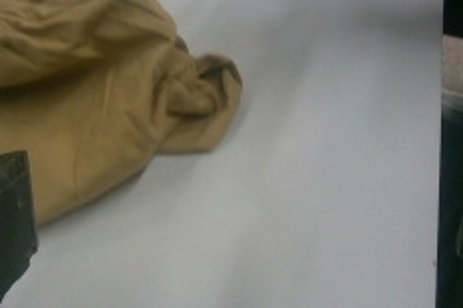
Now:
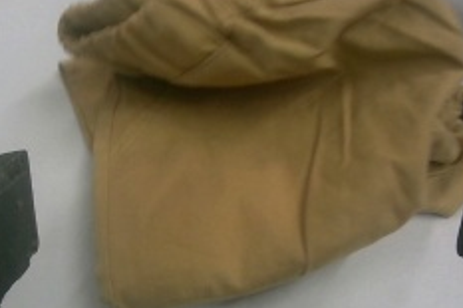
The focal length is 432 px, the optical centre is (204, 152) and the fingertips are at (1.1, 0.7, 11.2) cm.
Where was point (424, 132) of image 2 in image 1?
[142, 86]
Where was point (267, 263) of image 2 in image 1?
[50, 197]
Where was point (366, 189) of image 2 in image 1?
[110, 133]
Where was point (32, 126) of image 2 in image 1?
out of view
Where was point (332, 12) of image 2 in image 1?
[73, 17]
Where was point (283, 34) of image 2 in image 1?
[45, 37]
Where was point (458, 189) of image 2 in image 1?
[213, 131]
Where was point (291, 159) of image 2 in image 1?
[74, 126]
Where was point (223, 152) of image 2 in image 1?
[28, 130]
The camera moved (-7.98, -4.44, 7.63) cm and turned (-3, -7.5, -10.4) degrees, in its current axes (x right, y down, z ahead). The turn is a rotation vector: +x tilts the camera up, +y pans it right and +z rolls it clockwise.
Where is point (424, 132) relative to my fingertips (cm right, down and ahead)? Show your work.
In image 1: (142, 86)
Lens distortion: small
With the camera's turn undone = (142, 86) rotated by (3, 7.5, 10.4) degrees = (213, 58)
Shift in x = 213 - 424 = -211 px
Pixels from centre = 213 - 204 = 9 px
Depth = (focal length * move right - pixels from centre * move ahead) / shift = (432 * (-7.98) - 9 * 7.63) / (-211) = (-3447.36 - 68.67) / (-211) = -3516.03 / (-211) = 16.7 cm
Right of the camera = (x - centre x) * depth / focal length = (424 - 204) * 16.7 / 432 = 8.5 cm
Down from the camera = (y - centre y) * depth / focal length = (132 - 152) * 16.7 / 432 = -0.8 cm
From the fingertips = (right, down, depth) - fingertips = (8.5, -0.8, 16.7) - (1.1, 0.7, 11.2) = (7.4, -1.5, 5.5) cm
Between the fingers? no
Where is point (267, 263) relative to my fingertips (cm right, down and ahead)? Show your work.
In image 1: (50, 197)
Lens distortion: small
With the camera's turn undone = (50, 197) rotated by (3, 7.5, 10.4) degrees = (108, 151)
Shift in x = 108 - 267 = -159 px
Pixels from centre = 108 - 204 = -96 px
Depth = (focal length * move right - pixels from centre * move ahead) / shift = (432 * (-7.98) - (-96) * 7.63) / (-159) = (-3447.36 - (-732.48)) / (-159) = -2714.88 / (-159) = 17.1 cm
Right of the camera = (x - centre x) * depth / focal length = (267 - 204) * 17.1 / 432 = 2.5 cm
Down from the camera = (y - centre y) * depth / focal length = (263 - 152) * 17.1 / 432 = 4.4 cm
From the fingertips = (right, down, depth) - fingertips = (2.5, 4.4, 17.1) - (1.1, 0.7, 11.2) = (1.4, 3.7, 5.9) cm
Between the fingers? no
